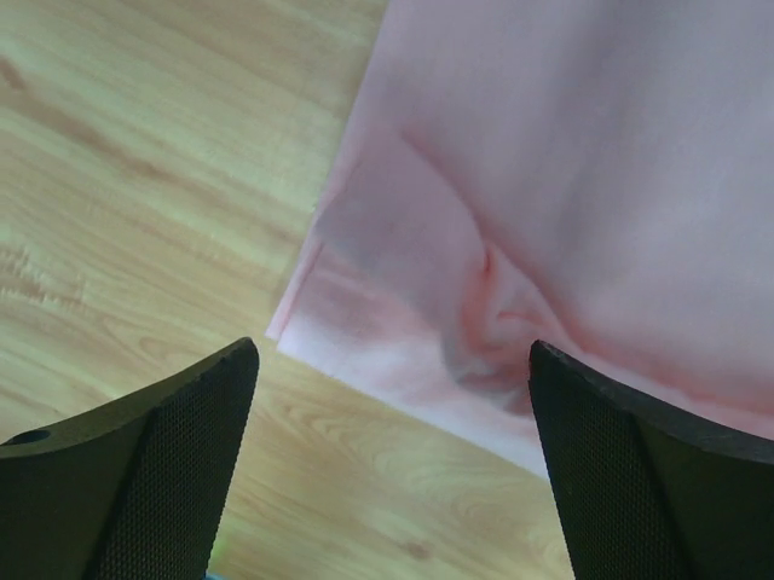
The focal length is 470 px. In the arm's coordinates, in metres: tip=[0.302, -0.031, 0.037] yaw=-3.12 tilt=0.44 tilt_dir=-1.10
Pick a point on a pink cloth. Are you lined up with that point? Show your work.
Pink cloth: pixel (552, 175)
Going straight down, the gripper lands at: (407, 316)
Offset right in the image ≈ 0.043 m
Offset up in the image ≈ 0.053 m
Image right, in the arm's axes = (cos(yaw), sin(yaw)) = (cos(-3.12), sin(-3.12)) = (-1.000, -0.022)
Image up, in the arm's axes = (-sin(yaw), cos(yaw)) = (0.022, -1.000)
Move = offset right × image right + offset up × image up = 0.043 × (-1.000, -0.022) + 0.053 × (0.022, -1.000) = (-0.042, -0.054) m
New position = tip + move = (0.302, -0.031) + (-0.042, -0.054) = (0.260, -0.085) m
Length of the move = √((-0.042)² + (-0.054)²) = 0.068 m
Lined up (within 0.02 m)? 0.068 ≥ 0.02, so no
